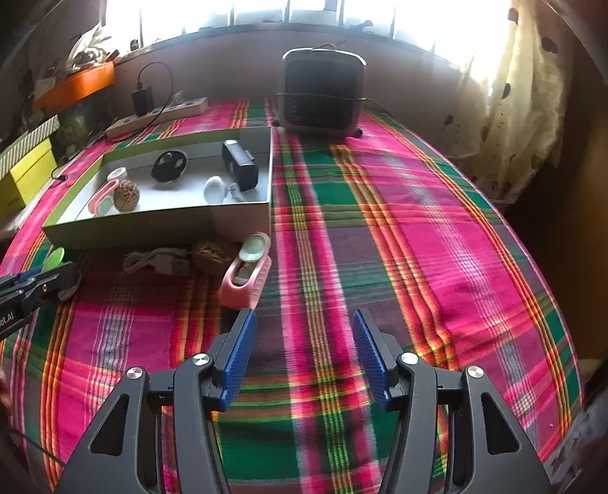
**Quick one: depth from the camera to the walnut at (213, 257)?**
13.5 cm

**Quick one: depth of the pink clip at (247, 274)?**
12.9 cm

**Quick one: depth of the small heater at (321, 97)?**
25.9 cm

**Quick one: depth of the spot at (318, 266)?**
15.9 cm

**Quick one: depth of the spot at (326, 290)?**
14.8 cm

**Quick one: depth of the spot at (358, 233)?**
18.3 cm

